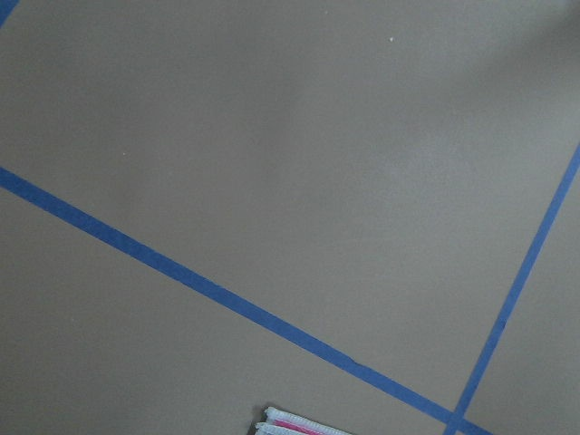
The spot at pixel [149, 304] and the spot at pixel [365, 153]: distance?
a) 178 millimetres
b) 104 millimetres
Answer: a)
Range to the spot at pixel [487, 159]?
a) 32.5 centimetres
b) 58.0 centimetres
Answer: a)
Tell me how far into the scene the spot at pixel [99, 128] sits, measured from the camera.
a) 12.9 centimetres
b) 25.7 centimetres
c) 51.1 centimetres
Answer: b)
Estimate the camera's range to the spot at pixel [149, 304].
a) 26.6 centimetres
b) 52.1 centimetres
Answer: a)
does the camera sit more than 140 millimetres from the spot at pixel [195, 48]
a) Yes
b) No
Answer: a)
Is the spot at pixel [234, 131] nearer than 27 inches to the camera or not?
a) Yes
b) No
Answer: a)
